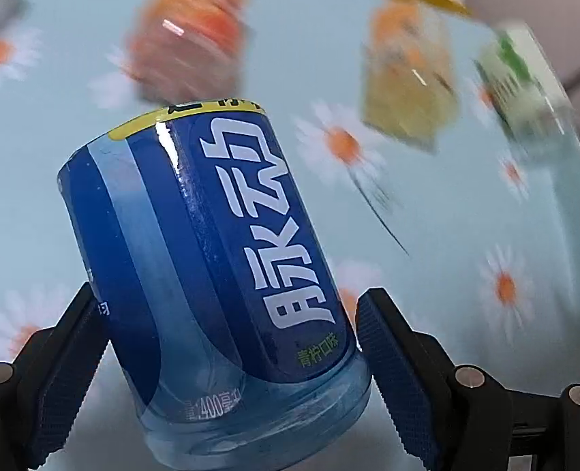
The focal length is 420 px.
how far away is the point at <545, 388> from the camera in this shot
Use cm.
26.2cm
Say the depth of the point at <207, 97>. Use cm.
22.1cm
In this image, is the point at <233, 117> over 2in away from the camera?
yep
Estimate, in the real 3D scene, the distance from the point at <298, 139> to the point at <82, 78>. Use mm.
136mm
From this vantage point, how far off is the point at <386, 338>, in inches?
3.7in
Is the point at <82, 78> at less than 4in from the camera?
nope
